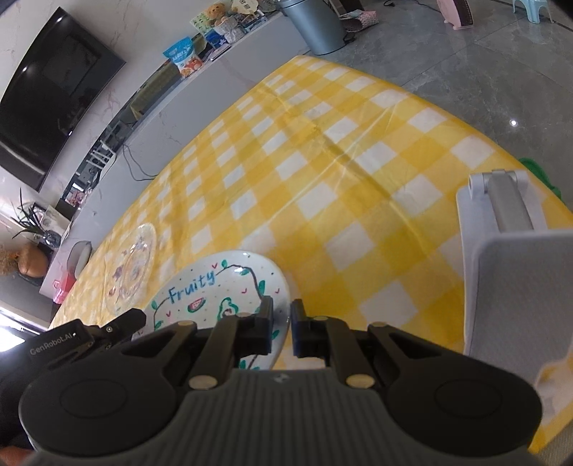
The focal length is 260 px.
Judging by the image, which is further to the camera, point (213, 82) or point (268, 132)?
point (213, 82)

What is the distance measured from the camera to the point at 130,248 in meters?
0.398

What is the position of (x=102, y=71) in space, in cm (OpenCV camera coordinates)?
(-110.5, -103.8, 111.5)

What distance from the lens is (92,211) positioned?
5.207 feet

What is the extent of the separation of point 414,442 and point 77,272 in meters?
1.859

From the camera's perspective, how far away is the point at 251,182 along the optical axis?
289mm

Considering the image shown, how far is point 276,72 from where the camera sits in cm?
41.0

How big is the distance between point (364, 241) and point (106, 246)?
539mm

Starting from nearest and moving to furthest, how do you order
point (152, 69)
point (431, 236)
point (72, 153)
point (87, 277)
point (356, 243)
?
1. point (431, 236)
2. point (356, 243)
3. point (87, 277)
4. point (152, 69)
5. point (72, 153)

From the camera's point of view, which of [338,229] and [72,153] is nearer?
[338,229]

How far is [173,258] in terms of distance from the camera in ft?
1.019

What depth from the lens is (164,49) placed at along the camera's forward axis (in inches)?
49.14

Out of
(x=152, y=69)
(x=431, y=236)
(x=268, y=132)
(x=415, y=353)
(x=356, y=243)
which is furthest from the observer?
(x=152, y=69)

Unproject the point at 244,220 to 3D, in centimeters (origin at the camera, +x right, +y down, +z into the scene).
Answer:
(-3.8, -2.1, 26.7)

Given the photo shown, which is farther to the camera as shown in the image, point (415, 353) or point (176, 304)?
point (176, 304)

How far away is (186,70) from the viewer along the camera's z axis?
53.47 inches

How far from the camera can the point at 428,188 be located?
17.3 cm

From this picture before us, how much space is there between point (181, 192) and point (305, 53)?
146.8 cm

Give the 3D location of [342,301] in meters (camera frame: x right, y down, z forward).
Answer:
(0.040, 0.040, 0.174)

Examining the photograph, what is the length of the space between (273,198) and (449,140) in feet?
0.562

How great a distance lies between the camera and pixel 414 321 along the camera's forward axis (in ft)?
0.466

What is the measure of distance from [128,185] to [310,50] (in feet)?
4.801

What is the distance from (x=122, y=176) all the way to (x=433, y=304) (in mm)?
1849
